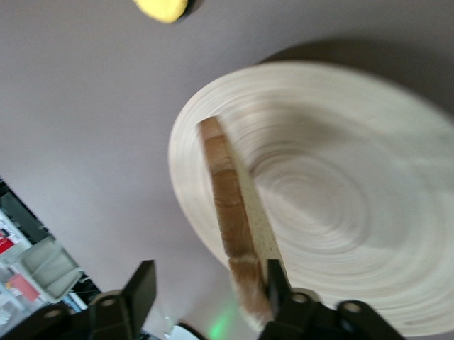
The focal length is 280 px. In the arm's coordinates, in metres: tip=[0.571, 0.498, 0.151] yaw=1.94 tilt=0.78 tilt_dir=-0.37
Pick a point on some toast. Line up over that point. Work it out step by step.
Toast: at (230, 205)
Spot straight below the gripper: (261, 205)
Error right in the image ≈ 0.000 m
Error up in the image ≈ 0.036 m
Image right, in the arm's axes = (cos(yaw), sin(yaw)) = (cos(1.94), sin(1.94)) = (-0.361, 0.933)
Image up, in the arm's axes = (-sin(yaw), cos(yaw)) = (-0.933, -0.361)
Move = error right × image right + error up × image up = 0.000 × (-0.361, 0.933) + 0.036 × (-0.933, -0.361) = (-0.034, -0.013) m
New position = tip + move = (0.571, 0.498) + (-0.034, -0.013) = (0.537, 0.485) m
Distance to move = √((-0.034)² + (-0.013)²) = 0.036 m
Lined up before the move (within 0.02 m)? 0.036 ≥ 0.02, so no
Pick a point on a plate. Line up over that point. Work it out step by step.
Plate: at (355, 213)
Spot straight below the gripper: (261, 205)
Error right in the image ≈ 0.063 m
Error up in the image ≈ -0.029 m
Image right, in the arm's axes = (cos(yaw), sin(yaw)) = (cos(1.94), sin(1.94)) = (-0.361, 0.933)
Image up, in the arm's axes = (-sin(yaw), cos(yaw)) = (-0.933, -0.361)
Move = error right × image right + error up × image up = 0.063 × (-0.361, 0.933) + (-0.029) × (-0.933, -0.361) = (0.004, 0.069) m
New position = tip + move = (0.571, 0.498) + (0.004, 0.069) = (0.575, 0.567) m
Distance to move = √(0.004² + 0.069²) = 0.069 m
Lined up before the move (within 0.02 m)? 0.069 ≥ 0.02, so no
